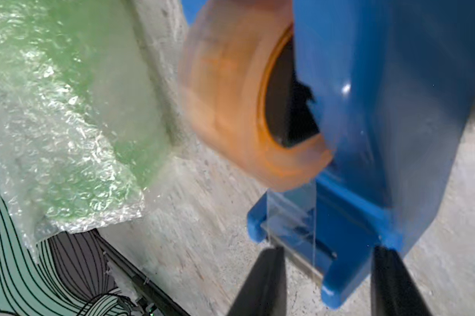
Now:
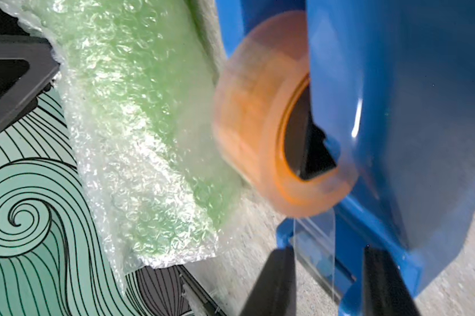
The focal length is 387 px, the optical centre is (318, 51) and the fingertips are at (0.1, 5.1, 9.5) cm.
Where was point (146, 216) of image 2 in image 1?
[60, 177]
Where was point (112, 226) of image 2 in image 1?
[18, 188]
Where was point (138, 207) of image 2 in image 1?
[51, 169]
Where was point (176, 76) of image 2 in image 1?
[88, 20]
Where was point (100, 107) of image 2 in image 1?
out of view
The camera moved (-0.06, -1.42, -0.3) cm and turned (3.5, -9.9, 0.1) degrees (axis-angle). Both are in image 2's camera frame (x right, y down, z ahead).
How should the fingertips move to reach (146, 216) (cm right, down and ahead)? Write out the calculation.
In image 1: (60, 177)
Lens distortion: small, but non-square pixels can throw off triangulation
Depth: about 23.5 cm
Right of the camera: about -10.5 cm
Down from the camera: about 9.4 cm
Offset = (right, down, depth) - fingertips = (-10.5, 9.4, 23.5) - (0.1, 5.1, 9.5) = (-10.6, 4.3, 14.0) cm
Between the fingers? no
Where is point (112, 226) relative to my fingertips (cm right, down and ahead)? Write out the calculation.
In image 1: (18, 188)
Lens distortion: small, but non-square pixels can throw off triangulation
Depth: about 23.7 cm
Right of the camera: about -12.7 cm
Down from the camera: about 10.1 cm
Offset = (right, down, depth) - fingertips = (-12.7, 10.1, 23.7) - (0.1, 5.1, 9.5) = (-12.8, 5.0, 14.2) cm
Between the fingers? no
